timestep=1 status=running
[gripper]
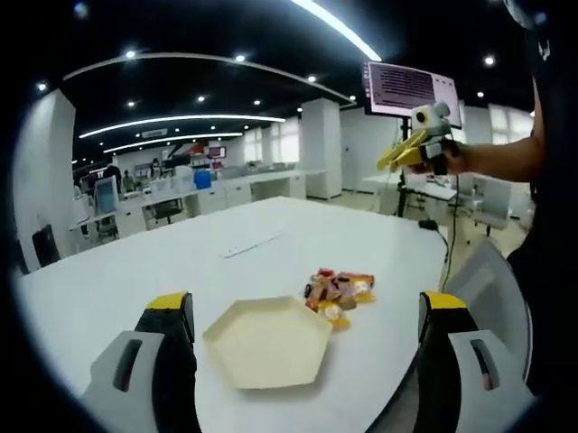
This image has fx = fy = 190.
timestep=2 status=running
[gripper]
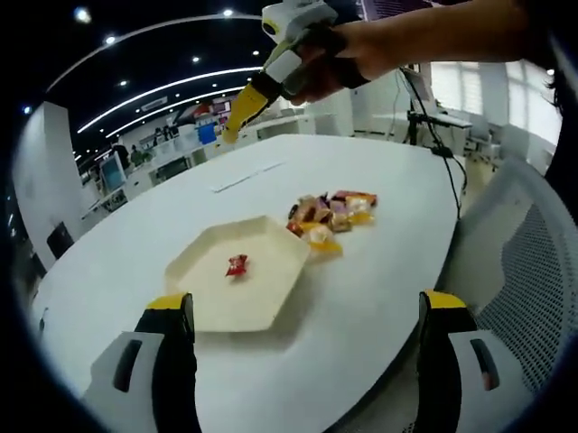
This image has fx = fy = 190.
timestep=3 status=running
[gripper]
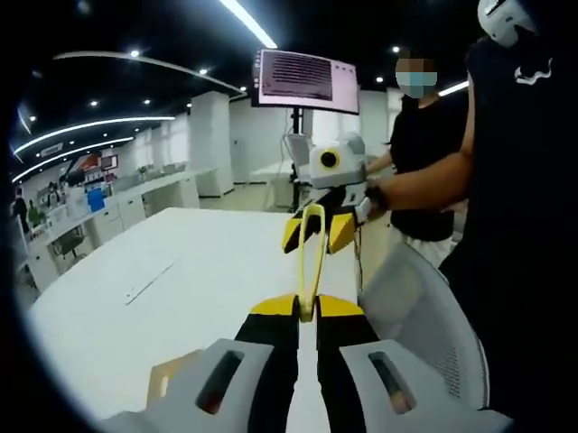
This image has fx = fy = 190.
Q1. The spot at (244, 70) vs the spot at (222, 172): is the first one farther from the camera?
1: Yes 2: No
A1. 2: No

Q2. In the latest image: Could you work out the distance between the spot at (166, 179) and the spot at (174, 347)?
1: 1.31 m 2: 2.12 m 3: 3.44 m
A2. 3: 3.44 m

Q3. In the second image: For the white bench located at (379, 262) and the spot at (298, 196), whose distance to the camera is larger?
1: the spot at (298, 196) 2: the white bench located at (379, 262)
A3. 1: the spot at (298, 196)

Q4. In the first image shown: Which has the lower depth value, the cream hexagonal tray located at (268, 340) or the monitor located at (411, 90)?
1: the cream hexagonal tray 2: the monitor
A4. 1: the cream hexagonal tray

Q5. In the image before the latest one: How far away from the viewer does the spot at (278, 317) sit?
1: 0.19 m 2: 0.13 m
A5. 1: 0.19 m

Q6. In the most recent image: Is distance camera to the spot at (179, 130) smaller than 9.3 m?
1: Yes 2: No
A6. 1: Yes

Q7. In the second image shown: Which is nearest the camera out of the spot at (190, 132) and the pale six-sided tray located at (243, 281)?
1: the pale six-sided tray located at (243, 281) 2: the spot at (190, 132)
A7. 1: the pale six-sided tray located at (243, 281)

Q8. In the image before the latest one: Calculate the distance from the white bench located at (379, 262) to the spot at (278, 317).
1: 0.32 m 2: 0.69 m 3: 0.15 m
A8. 3: 0.15 m

